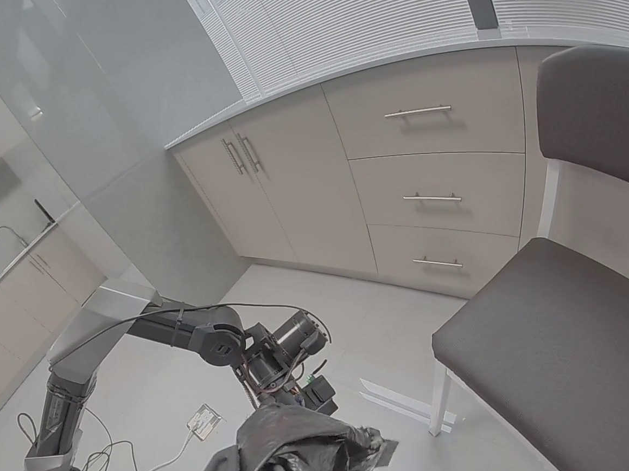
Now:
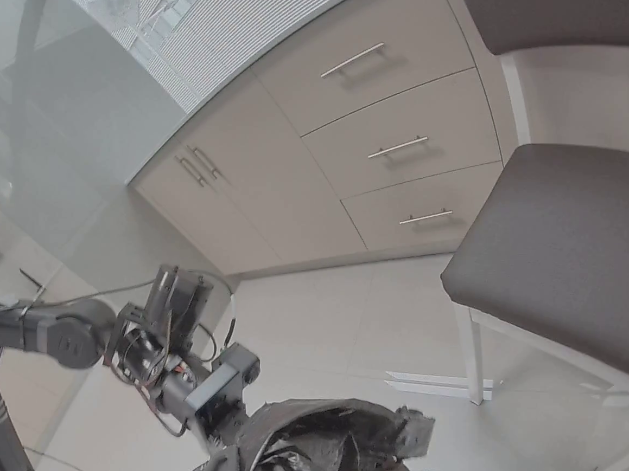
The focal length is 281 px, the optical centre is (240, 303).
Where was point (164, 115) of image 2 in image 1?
[217, 87]
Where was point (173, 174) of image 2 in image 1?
[215, 153]
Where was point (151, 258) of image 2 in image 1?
[174, 224]
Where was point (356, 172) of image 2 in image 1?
[388, 205]
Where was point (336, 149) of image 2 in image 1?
[376, 181]
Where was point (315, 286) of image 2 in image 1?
[320, 290]
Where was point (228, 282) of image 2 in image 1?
[240, 261]
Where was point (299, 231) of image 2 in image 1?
[320, 238]
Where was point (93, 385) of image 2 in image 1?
hidden
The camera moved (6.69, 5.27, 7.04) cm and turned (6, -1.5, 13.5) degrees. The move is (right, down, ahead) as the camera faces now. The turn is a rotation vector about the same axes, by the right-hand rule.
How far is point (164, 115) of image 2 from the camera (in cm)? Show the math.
Match in image 1: (217, 87)
Lens distortion: too large to triangulate
Estimated depth ≈ 125.8 cm
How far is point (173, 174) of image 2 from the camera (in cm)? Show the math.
Match in image 1: (215, 153)
Lens distortion: too large to triangulate
Estimated depth ≈ 99.8 cm
